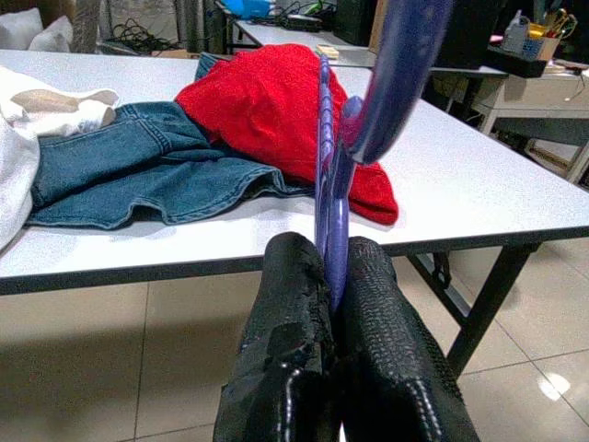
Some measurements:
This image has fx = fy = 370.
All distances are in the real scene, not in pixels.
point-to-point distance point (575, 93)–point (470, 133): 0.880 m
point-to-point distance point (278, 79)–point (93, 216): 0.217 m
point-to-point distance point (268, 248)–point (540, 219): 0.405 m
point (268, 248) z distance from camera: 0.085 m
point (540, 219) camera range: 0.391 m
point (236, 134) z-depth: 0.372 m
farther one between point (470, 133) and point (93, 216): point (470, 133)
point (278, 79) observed depth: 0.378 m
